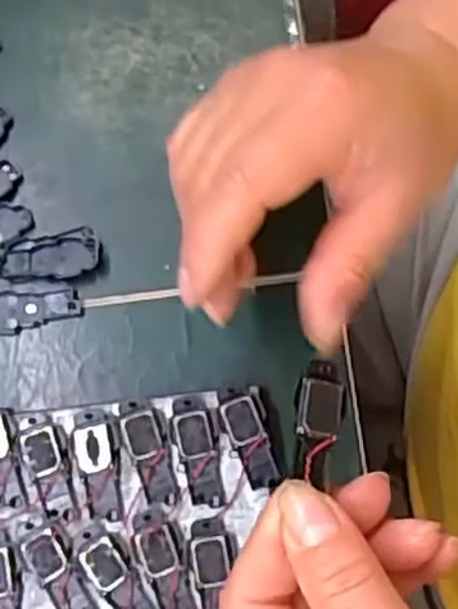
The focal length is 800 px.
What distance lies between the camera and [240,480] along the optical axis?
28.3cm

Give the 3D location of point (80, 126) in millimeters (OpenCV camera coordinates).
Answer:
(-61, -73, 335)

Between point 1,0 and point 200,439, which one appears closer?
point 200,439

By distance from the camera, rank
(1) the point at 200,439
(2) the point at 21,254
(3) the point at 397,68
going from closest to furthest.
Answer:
(3) the point at 397,68 < (1) the point at 200,439 < (2) the point at 21,254

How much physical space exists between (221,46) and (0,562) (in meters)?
0.219

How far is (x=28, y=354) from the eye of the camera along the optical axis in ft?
1.017

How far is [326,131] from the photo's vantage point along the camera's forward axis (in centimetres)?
23.1

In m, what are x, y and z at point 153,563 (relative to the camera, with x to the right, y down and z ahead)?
(-0.025, 0.088, 0.274)

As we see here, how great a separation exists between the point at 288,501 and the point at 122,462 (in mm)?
85

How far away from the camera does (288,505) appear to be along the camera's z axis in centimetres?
22.0

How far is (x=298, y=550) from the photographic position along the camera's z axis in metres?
0.215

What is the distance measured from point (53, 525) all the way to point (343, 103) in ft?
0.564

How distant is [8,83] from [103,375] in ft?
0.431

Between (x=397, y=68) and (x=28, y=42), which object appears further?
(x=28, y=42)

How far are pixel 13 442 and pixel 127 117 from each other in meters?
0.138

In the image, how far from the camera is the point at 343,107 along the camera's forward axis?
0.757 feet

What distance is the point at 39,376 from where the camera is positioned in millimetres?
307

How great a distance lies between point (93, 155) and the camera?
0.333 metres

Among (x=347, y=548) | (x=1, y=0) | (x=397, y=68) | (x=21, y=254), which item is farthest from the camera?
(x=1, y=0)

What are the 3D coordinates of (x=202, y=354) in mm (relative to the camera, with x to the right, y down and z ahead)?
(-10, 19, 307)

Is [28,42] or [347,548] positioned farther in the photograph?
[28,42]

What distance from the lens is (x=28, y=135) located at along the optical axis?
0.335 meters

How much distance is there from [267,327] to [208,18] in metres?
0.136
